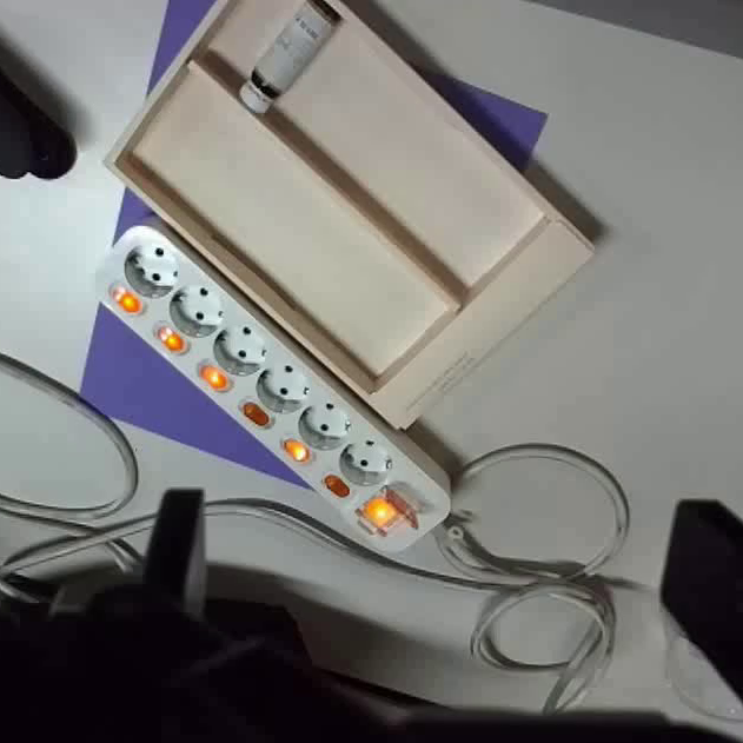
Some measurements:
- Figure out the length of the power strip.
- roughly 31.3 centimeters
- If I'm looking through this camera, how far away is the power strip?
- roughly 62.1 centimeters
